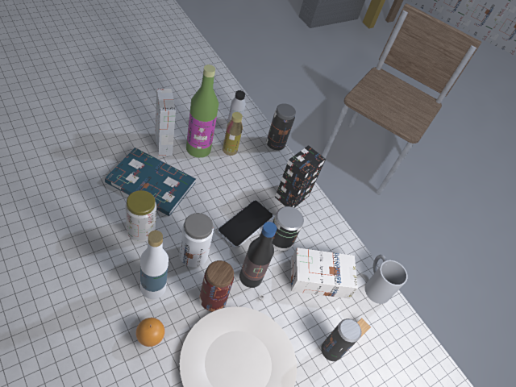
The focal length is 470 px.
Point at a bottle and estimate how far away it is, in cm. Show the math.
Pixel: (154, 267)
Endpoints: (140, 264), (167, 264)
Size in the image = 167 - 140 = 27 px
Real size: about 5.6 cm
Distance from the camera = focal length * real size / size in the image = 470 * 5.6 / 27 = 97.5 cm
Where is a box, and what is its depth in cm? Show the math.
Pixel: (323, 273)
Endpoints: (291, 269), (356, 277)
Size in the image = sqrt((356 - 291)^2 + (277 - 269)^2) = 65 px
Real size: about 16.4 cm
Distance from the camera = focal length * real size / size in the image = 470 * 16.4 / 65 = 118.6 cm
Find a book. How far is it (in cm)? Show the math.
Pixel: (151, 180)
Endpoints: (119, 164), (183, 198)
Size in the image = sqrt((183 - 119)^2 + (198 - 164)^2) = 72 px
Real size: about 20.7 cm
Distance from the camera = focal length * real size / size in the image = 470 * 20.7 / 72 = 135.1 cm
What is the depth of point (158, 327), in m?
1.028
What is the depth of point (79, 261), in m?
1.143
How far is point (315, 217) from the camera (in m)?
1.364
